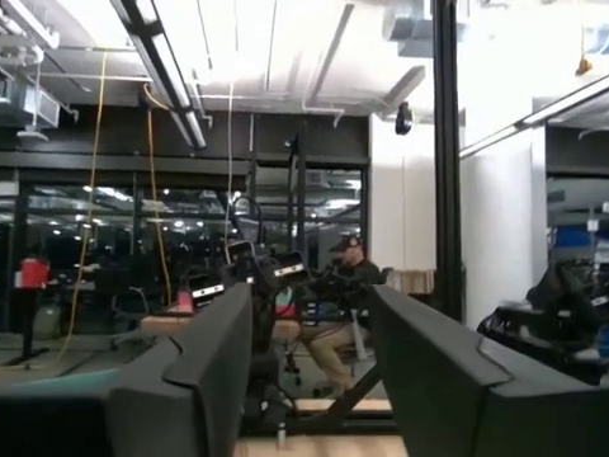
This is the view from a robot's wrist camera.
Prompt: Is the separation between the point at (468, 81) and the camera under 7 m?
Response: yes

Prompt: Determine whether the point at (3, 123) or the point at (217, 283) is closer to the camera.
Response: the point at (217, 283)

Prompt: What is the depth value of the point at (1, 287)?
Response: 4.5 m

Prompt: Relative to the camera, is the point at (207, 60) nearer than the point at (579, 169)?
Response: yes

